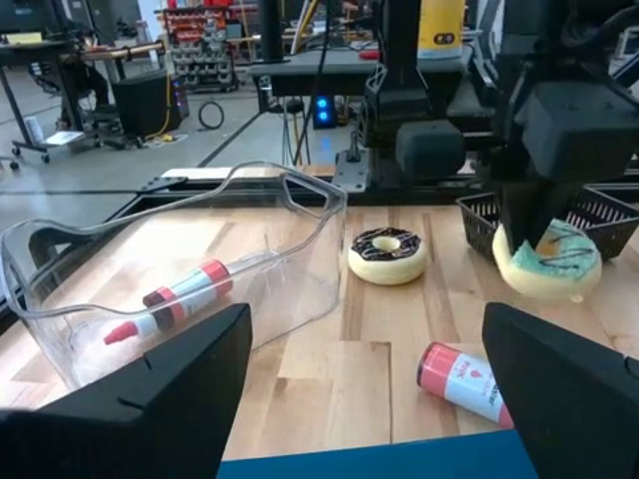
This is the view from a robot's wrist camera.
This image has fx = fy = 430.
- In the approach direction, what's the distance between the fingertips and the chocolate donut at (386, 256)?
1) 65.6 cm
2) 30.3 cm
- 2
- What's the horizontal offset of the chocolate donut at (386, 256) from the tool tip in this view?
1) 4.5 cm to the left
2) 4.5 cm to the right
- 2
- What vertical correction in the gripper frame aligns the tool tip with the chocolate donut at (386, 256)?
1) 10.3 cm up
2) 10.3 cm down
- 2
